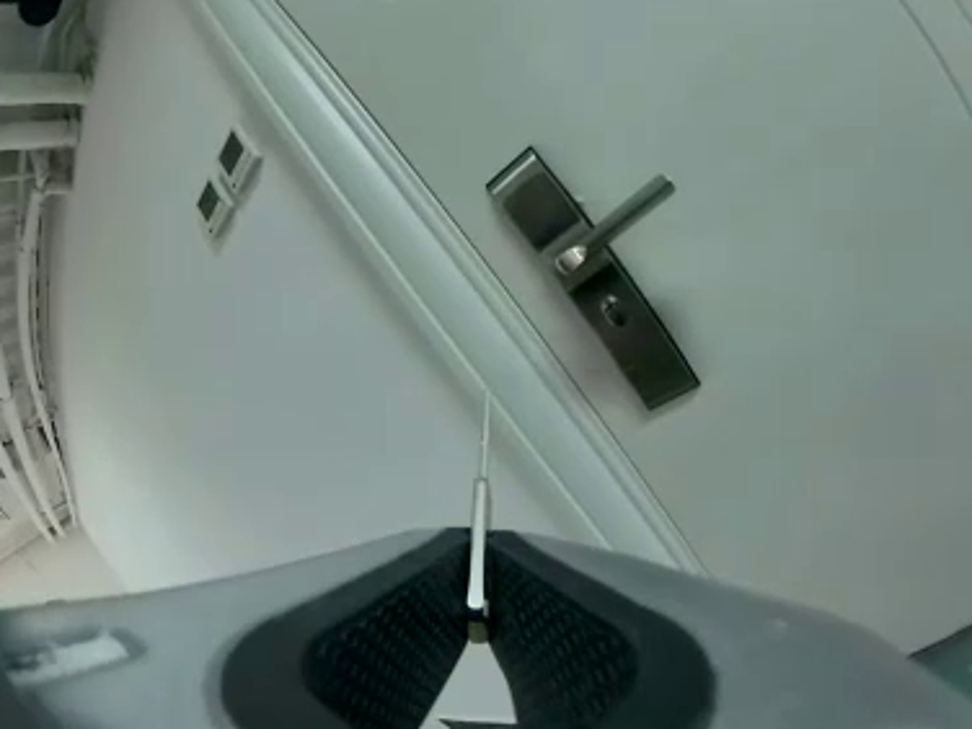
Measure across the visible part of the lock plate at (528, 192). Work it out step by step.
Actual span ≈ 32.6 cm
Edge pixels: (509, 166), (680, 397)
Span in pixels = √((680 − 509)² + (397 − 166)²) = 287 px
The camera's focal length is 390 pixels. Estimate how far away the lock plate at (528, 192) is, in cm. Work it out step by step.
Depth = focal length × actual span ÷ span in pixels = 390 × 32.6 ÷ 287 = 44.3 cm
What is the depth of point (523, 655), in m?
0.083
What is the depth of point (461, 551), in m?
0.096
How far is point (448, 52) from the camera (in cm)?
39.9
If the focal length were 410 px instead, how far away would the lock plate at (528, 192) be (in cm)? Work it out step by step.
Depth = focal length × actual span ÷ span in pixels = 410 × 32.6 ÷ 287 = 46.6 cm
